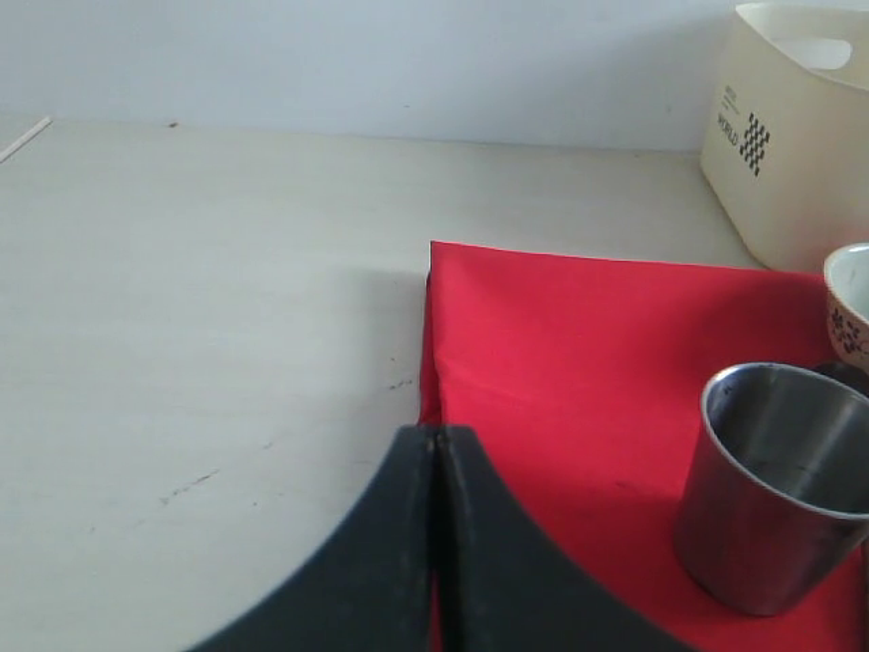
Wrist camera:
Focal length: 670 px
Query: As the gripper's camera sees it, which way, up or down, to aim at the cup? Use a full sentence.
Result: In my own camera frame, to point at the cup I have to go down.
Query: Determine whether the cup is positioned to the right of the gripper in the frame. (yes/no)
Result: Yes.
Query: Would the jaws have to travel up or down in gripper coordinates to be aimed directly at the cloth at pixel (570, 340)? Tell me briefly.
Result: It's down in the gripper's frame.
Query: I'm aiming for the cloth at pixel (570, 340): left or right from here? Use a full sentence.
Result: The lateral correction needed for the cloth is to the right.
